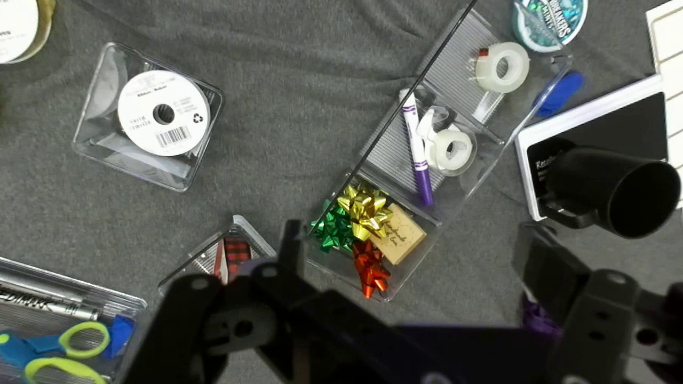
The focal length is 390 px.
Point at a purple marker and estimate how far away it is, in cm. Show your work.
Pixel: (408, 108)
Edge pixels: (407, 99), (427, 204)
Span in pixels = √((427 − 407)² + (204 − 99)²) = 107 px
Real span ≈ 12.3 cm
Depth = focal length × real span / span in pixels = 390 × 12.3 / 107 = 44.8 cm
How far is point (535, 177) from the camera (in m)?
0.471
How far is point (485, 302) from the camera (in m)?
0.529
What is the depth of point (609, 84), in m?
0.470
